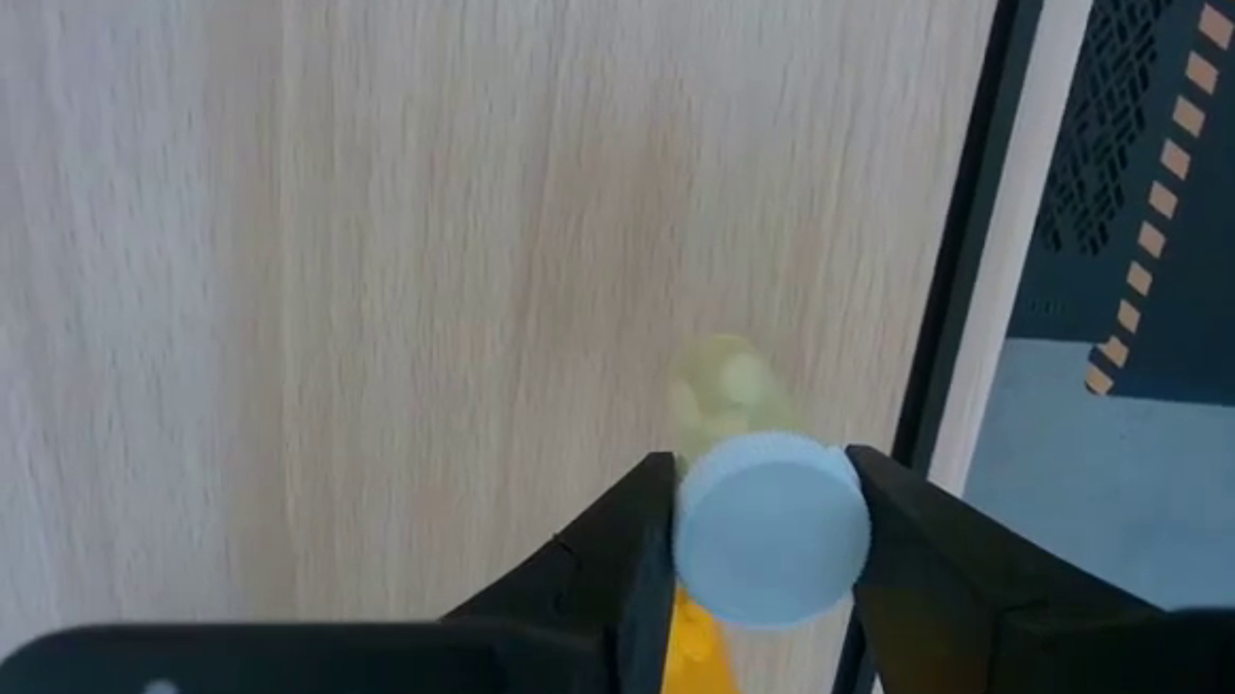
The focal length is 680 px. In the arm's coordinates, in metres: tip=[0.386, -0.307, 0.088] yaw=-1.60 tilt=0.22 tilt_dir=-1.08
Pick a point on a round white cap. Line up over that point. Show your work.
Round white cap: at (769, 533)
Spot straight below the gripper: (751, 477)
Offset right in the image ≈ -0.005 m, after correcting for the viewing angle (in raw pixels, the point is right of the landing spot)
Offset up in the image ≈ 0.003 m
Image right, in the arm's axes = (cos(yaw), sin(yaw)) = (cos(-1.60), sin(-1.60)) = (-0.029, -1.000)
Image up, in the arm's axes = (-sin(yaw), cos(yaw)) = (1.000, -0.029)
Move = offset right * image right + offset up * image up = -0.005 * (-0.029, -1.000) + 0.003 * (1.000, -0.029) = (0.003, 0.005) m
Target = tip + move = (0.386, -0.307) + (0.003, 0.005) = (0.389, -0.302) m
Length of the move = sqrt(0.003^2 + 0.005^2) = 0.006 m
Lined up to begin with (within 0.02 m)? 0.006 < 0.02, so yes
